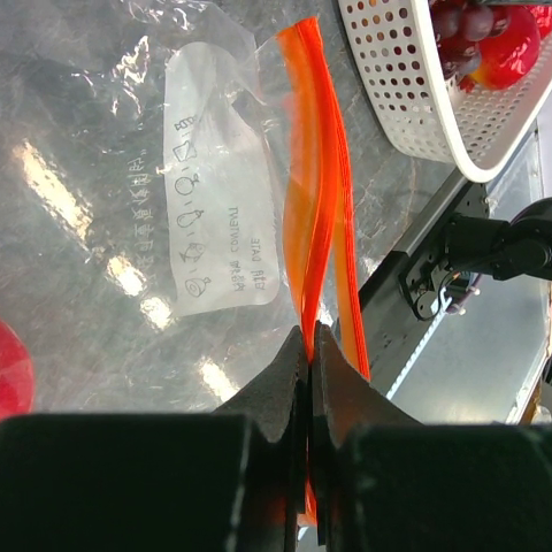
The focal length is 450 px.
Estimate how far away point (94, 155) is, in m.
0.235
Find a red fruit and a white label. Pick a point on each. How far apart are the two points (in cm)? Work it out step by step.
Red fruit: at (510, 54), depth ≈ 43.6 cm
White label: at (223, 259), depth ≈ 30.7 cm
Offset in the image plane ≈ 32.6 cm
Depth offset = 43.6 - 30.7 = 12.9 cm
Total distance = sqrt(offset in the image plane^2 + depth offset^2) = sqrt(32.6^2 + 12.9^2) = 35.1 cm
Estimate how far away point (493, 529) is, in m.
0.029
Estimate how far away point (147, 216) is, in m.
0.262
